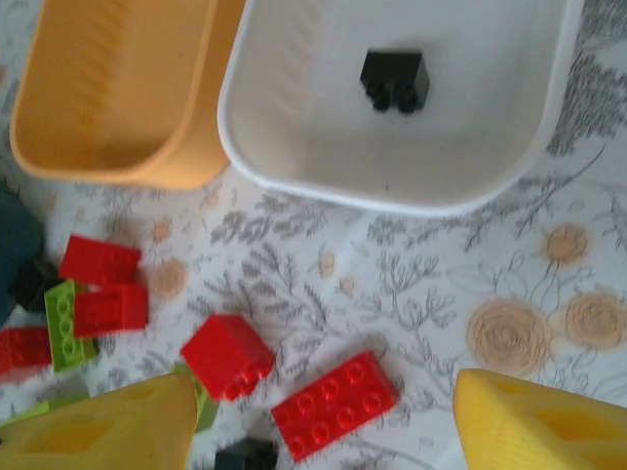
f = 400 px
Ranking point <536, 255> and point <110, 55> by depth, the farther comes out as point <110, 55>.
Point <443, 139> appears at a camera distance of 232 mm.
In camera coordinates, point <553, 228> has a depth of 203 mm.
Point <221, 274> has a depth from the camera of 273 mm.
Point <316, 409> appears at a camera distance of 209 mm.
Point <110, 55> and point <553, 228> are 359 mm apart.
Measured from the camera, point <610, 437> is 63 mm away.
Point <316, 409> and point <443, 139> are 167 mm apart.
